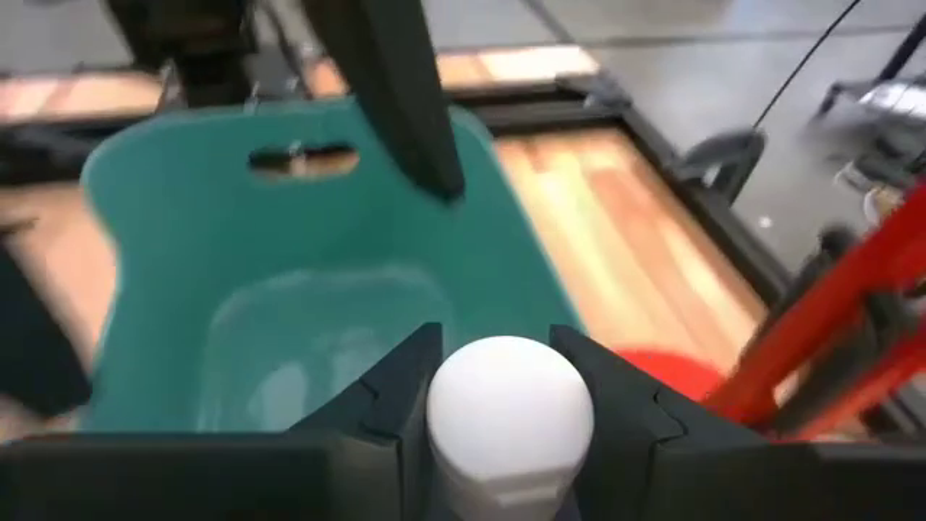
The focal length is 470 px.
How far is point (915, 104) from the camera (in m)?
1.977
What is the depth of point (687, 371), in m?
0.268
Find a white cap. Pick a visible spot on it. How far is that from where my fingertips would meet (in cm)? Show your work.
Where the fingertips would meet: pixel (504, 343), depth ≈ 10.9 cm
White cap: pixel (510, 400), depth ≈ 7.6 cm
Ahead = object depth − fingertip depth = 7.6 − 10.9 = -3.3 cm
Right of the fingertips ≈ -0.2 cm
Down from the fingertips ≈ 0.4 cm
Total distance = √(ahead² + right² + down²) = √((-3.3)² + (-0.2)² + 0.4²) = 3.3 cm
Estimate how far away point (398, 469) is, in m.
0.062
